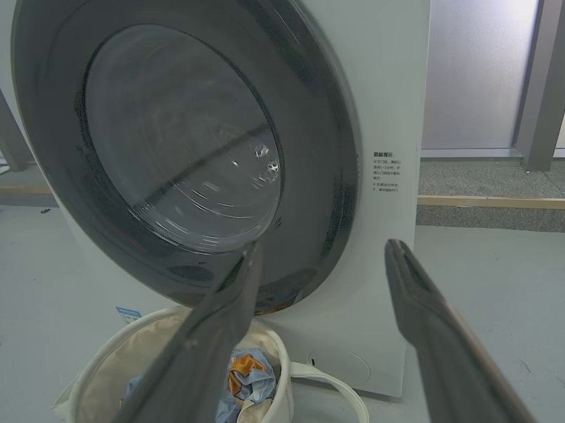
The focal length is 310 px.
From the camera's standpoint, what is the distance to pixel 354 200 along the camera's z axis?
304 mm

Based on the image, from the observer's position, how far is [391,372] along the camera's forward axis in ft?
1.56

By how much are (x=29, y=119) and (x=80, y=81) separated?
9.1 cm

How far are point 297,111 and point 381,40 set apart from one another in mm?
99

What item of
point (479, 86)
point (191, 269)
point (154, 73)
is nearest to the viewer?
point (154, 73)

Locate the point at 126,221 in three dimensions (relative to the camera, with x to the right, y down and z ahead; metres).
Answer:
(-0.234, 0.015, 0.502)

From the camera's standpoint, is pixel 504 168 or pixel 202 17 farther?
pixel 504 168

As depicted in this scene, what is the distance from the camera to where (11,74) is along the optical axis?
44.2cm

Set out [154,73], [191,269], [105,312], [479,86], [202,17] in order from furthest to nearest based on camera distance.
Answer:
1. [479,86]
2. [105,312]
3. [191,269]
4. [154,73]
5. [202,17]

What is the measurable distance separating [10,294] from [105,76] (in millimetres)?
915

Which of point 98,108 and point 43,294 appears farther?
point 43,294

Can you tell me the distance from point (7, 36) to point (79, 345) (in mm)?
663

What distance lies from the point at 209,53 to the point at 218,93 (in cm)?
4.8

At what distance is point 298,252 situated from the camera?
0.37 metres

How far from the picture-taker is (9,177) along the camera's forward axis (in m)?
1.68

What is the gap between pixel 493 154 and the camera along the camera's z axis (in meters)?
1.03

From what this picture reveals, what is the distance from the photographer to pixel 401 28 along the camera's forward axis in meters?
0.26

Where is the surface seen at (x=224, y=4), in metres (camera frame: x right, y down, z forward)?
(-0.051, -0.181, 0.272)

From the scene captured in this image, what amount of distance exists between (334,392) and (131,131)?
0.55 meters

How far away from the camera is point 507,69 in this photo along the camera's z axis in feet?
3.12

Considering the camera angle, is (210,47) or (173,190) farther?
(173,190)

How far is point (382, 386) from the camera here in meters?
0.50

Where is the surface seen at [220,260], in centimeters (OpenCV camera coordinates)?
(-8.7, 6.9, 46.0)
